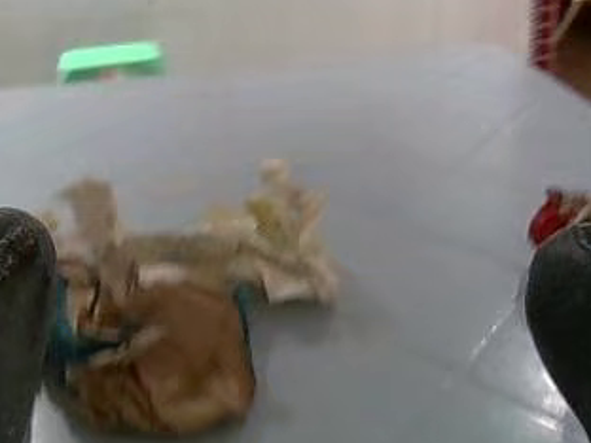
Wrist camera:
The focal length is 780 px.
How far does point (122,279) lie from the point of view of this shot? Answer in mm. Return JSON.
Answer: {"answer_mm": 368}
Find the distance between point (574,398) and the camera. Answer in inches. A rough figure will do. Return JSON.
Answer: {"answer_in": 4}
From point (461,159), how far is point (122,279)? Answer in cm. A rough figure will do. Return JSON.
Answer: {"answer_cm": 33}
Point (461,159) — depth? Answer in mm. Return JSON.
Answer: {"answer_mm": 611}
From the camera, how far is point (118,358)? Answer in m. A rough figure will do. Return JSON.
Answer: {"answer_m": 0.32}
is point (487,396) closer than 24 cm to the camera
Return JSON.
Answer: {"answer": false}
